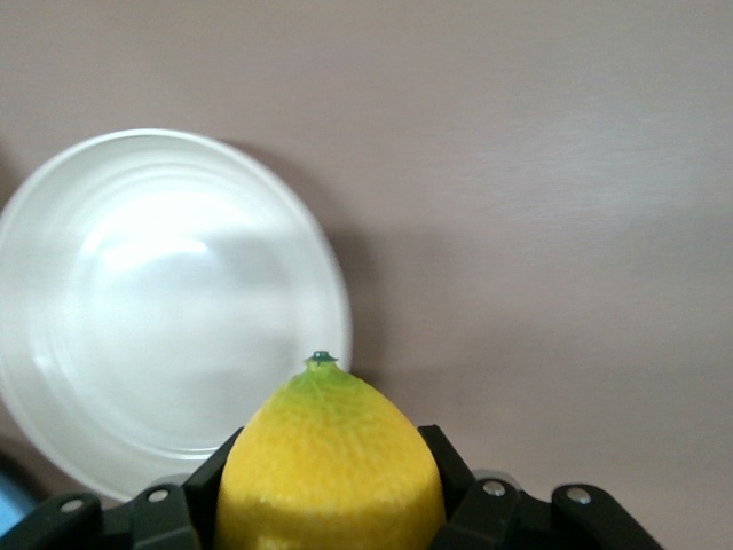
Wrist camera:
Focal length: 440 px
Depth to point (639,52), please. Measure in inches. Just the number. 8.0
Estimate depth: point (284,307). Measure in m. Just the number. 0.235
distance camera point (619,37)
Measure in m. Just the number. 0.204
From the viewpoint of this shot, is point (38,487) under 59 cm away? yes
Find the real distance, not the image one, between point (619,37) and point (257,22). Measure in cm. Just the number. 17.6
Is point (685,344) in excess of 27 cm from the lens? no
